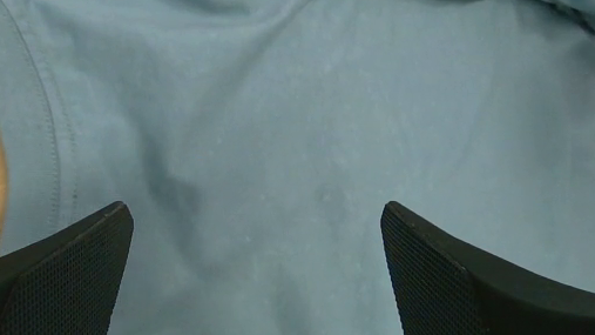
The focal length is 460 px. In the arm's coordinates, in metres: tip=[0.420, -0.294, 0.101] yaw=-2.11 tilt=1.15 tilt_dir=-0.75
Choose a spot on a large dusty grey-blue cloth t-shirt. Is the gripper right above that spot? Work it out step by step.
Large dusty grey-blue cloth t-shirt: at (255, 55)
Where the gripper would land: (191, 228)
Offset right in the picture ≈ 0.029 m
Offset up in the picture ≈ 0.091 m
Picture right, in the arm's axes = (cos(yaw), sin(yaw)) = (cos(-2.11), sin(-2.11)) = (-0.513, -0.858)
Picture up, in the arm's axes = (-sin(yaw), cos(yaw)) = (0.858, -0.513)
Move = offset right × picture right + offset up × picture up = 0.029 × (-0.513, -0.858) + 0.091 × (0.858, -0.513) = (0.063, -0.072) m
Target = tip + move = (0.420, -0.294) + (0.063, -0.072) = (0.483, -0.366) m
Distance to move = √(0.063² + (-0.072)²) = 0.096 m
Lined up (within 0.02 m)? 0.096 ≥ 0.02, so no
